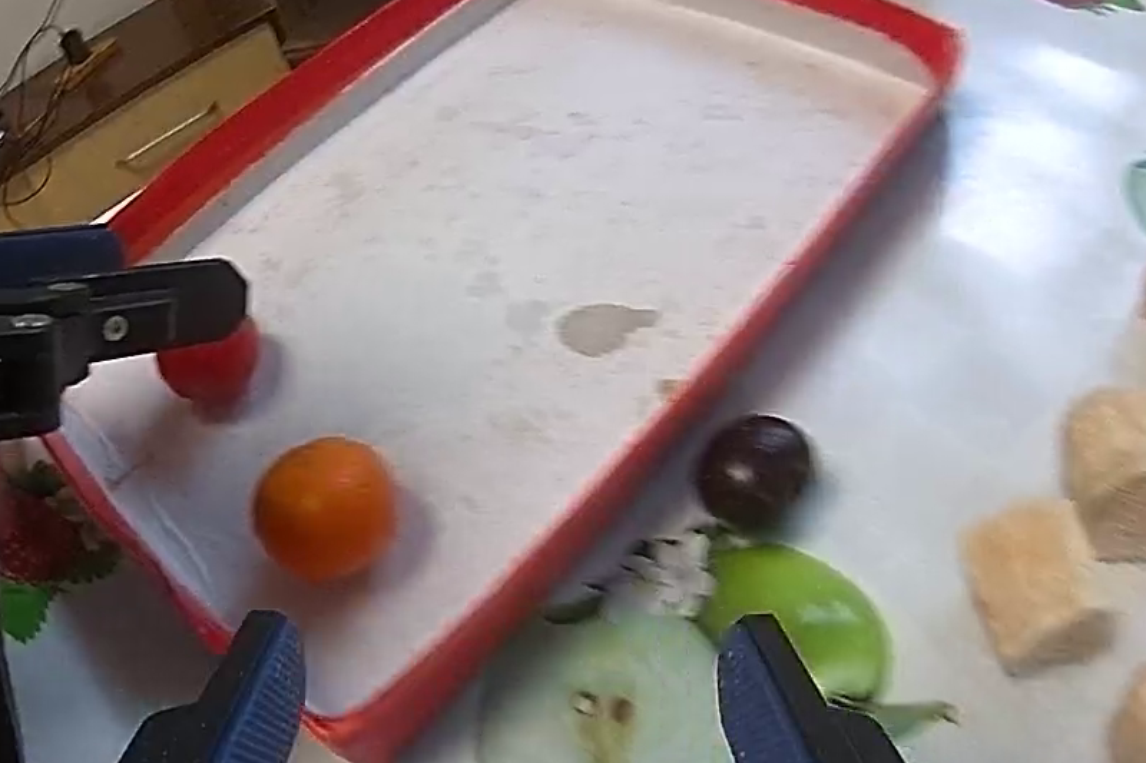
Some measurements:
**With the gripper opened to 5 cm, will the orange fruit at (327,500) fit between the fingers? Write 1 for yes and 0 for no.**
1

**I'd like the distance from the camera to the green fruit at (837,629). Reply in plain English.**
Measured from the camera, the green fruit at (837,629) is 18.1 cm away.

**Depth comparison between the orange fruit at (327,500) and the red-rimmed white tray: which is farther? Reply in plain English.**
Comparing how far the orange fruit at (327,500) and the red-rimmed white tray are from the camera, the farther is the red-rimmed white tray.

